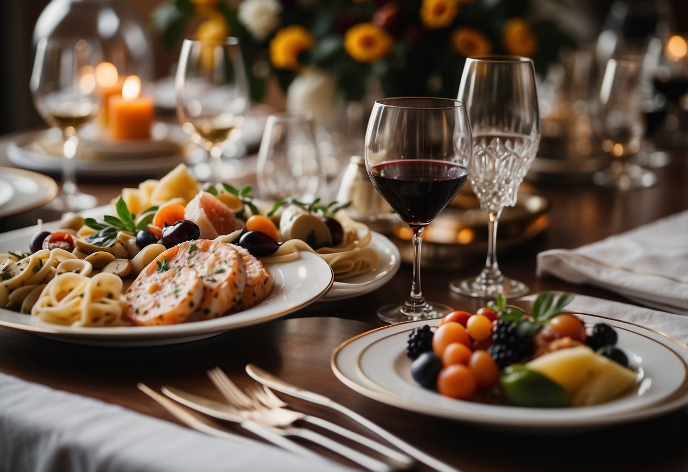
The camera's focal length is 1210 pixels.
In this picture, how far from the camera is the gold serving tray near (472, 230)? Round it.
=> 1.3 m
In this picture, how far from the camera is the point at (302, 75)? Round it.
=> 1.8 m
In this picture, how far from the camera is the point at (534, 404)? Round it.
=> 0.9 m
In this picture, how far from the camera is the glass of white wine near (67, 102)? Round it.
=> 1.4 m
In this picture, how far from the camera is the pineapple slice near (585, 374)? Round it.
=> 0.9 m
